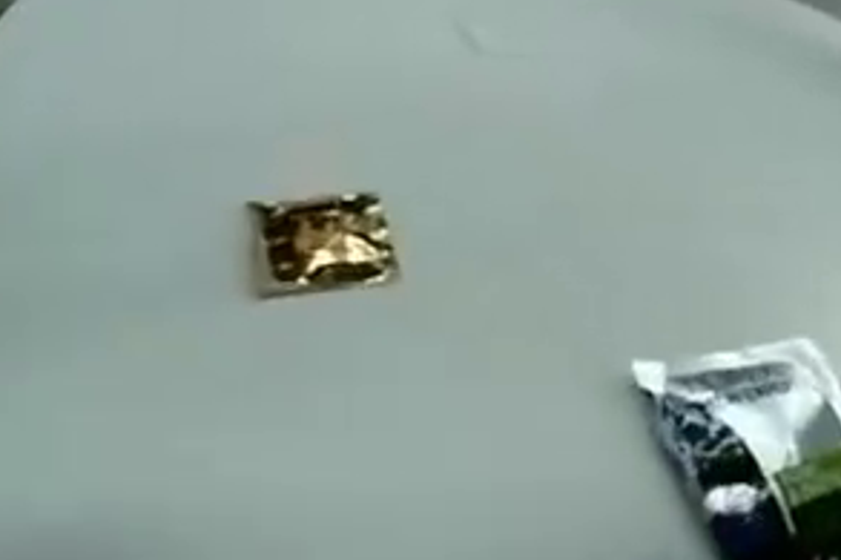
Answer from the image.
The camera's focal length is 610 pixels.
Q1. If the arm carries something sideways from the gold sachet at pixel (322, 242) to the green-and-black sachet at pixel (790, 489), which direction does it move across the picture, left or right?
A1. right

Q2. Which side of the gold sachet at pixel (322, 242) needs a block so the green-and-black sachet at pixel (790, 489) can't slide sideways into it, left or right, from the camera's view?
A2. right

